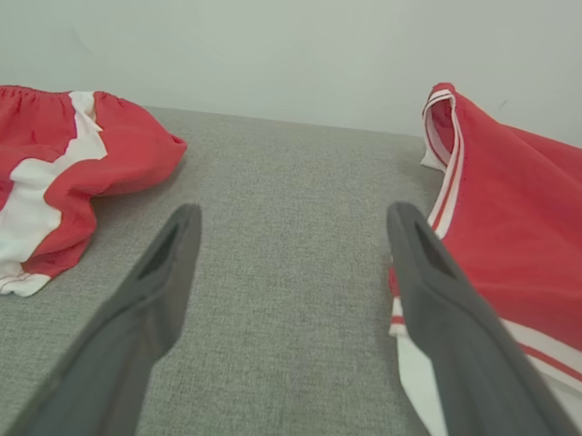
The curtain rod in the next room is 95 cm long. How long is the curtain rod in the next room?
95 cm
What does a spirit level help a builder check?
It helps check whether a surface is perfectly horizontal or vertical.
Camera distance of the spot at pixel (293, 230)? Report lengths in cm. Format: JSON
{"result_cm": 29.9}
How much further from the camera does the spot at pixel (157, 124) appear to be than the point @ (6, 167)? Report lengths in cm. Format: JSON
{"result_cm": 11.1}
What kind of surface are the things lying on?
They are lying on a grey surface with a fine, fabric-like texture.
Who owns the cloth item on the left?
The photo can't tell me that.
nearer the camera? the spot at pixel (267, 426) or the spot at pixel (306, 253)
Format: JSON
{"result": "spot at pixel (267, 426)"}
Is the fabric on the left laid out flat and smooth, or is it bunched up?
It is bunched up, with loose folds.
